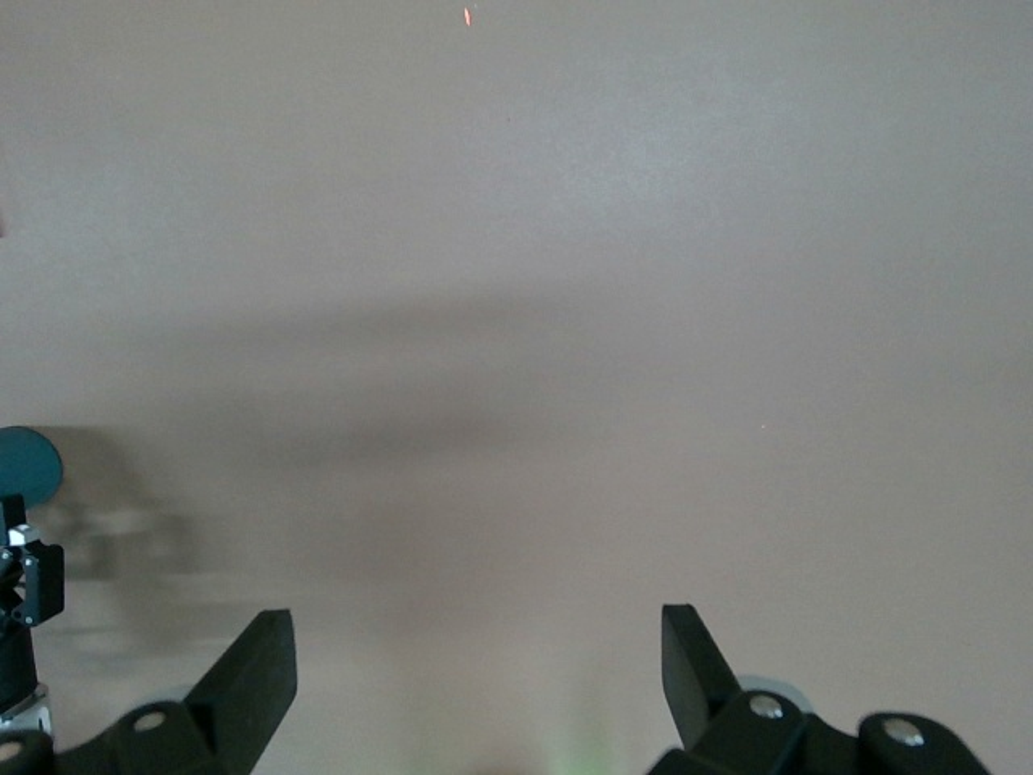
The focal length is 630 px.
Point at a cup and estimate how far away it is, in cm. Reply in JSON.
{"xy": [25, 460], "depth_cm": 52.5}
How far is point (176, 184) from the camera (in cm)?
51.0
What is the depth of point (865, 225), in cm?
50.5
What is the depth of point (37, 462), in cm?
53.7
